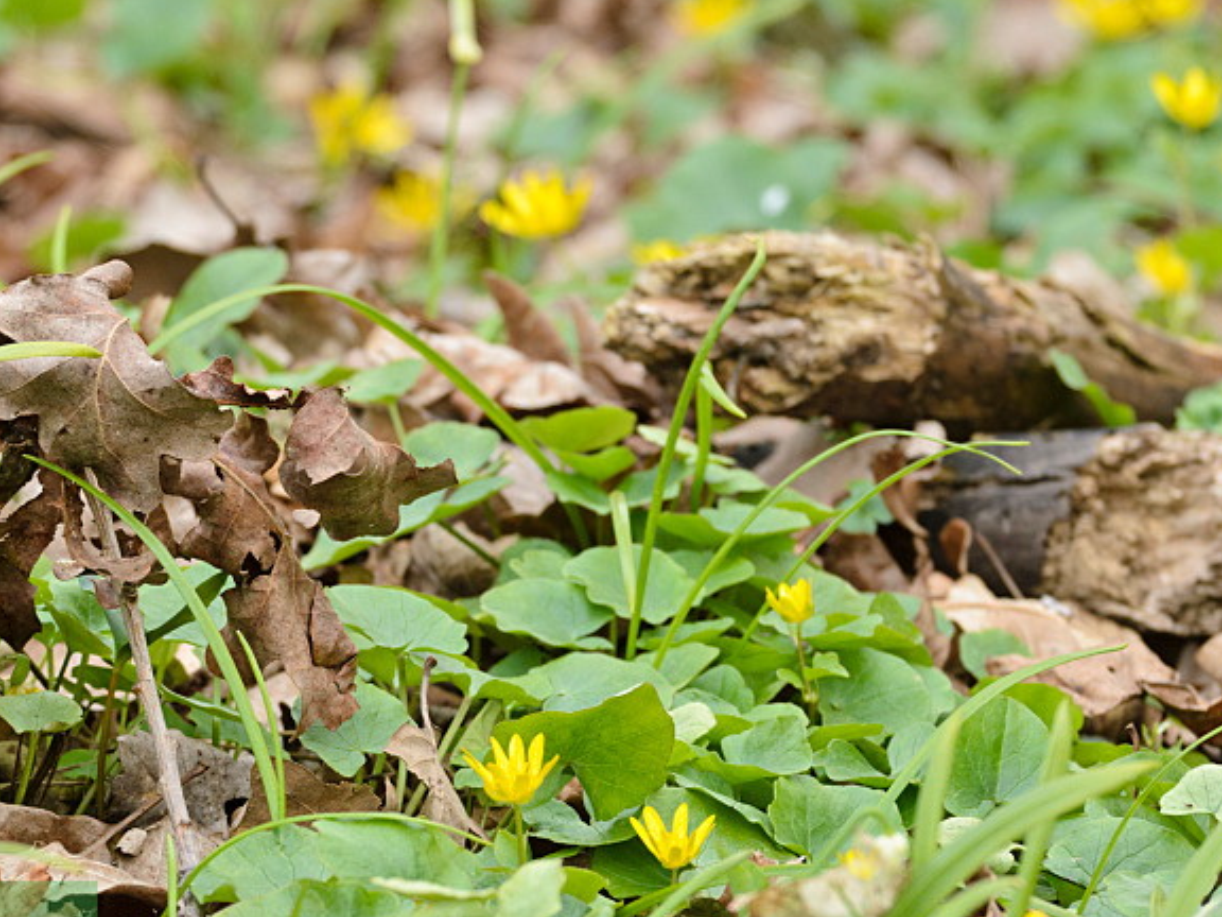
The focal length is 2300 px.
What distance is the dry brown leaf @ (1066, 637) from the camera at? Answer: 662 millimetres
distance from camera to the twig @ (160, 729)? Answer: 533 millimetres
In the actual world, the dry brown leaf @ (1066, 637) is how far from the piece of bark @ (917, 336)? Answer: 106 millimetres
What's the camera depth reading for the spot at pixel (1051, 569)? Answer: 705 millimetres
Give me the range from the camera to the piece of bark @ (917, 336). Answer: 700 millimetres
For this photo, is the spot at pixel (1089, 347) or the spot at pixel (730, 567) closer to the camera? Answer: The spot at pixel (730, 567)
